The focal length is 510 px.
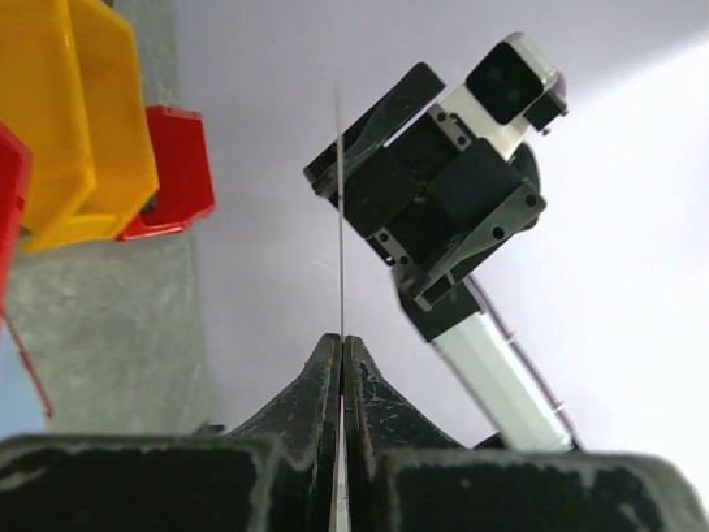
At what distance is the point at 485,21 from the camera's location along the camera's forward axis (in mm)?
835

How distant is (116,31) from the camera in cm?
40.9

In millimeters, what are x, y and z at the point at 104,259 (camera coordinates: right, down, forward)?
(-247, -6, 499)

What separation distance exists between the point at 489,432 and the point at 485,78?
644 millimetres

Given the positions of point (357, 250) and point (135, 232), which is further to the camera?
point (357, 250)

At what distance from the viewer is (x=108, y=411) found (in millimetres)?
471

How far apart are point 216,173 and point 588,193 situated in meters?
0.601

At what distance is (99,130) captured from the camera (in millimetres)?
428

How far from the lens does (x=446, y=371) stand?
82.4 centimetres

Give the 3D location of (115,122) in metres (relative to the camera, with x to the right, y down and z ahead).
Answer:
(-0.203, -0.121, 0.430)

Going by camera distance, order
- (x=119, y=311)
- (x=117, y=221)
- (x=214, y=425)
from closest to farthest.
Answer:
(x=117, y=221) < (x=119, y=311) < (x=214, y=425)

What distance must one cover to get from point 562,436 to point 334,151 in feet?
1.127

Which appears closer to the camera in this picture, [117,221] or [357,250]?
[117,221]

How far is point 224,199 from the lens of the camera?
83.2 cm

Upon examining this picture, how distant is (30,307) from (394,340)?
1.823 ft

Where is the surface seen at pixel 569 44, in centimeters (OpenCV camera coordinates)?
(34.6, -35.6, 82.7)

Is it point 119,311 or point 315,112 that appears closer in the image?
point 119,311

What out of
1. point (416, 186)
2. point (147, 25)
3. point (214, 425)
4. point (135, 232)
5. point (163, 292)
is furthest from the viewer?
point (214, 425)

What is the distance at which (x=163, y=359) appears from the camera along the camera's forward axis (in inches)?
24.24

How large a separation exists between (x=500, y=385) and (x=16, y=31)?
0.452 meters

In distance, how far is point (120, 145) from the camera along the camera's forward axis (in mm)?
433

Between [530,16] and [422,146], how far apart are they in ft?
2.092

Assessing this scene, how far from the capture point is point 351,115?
835mm
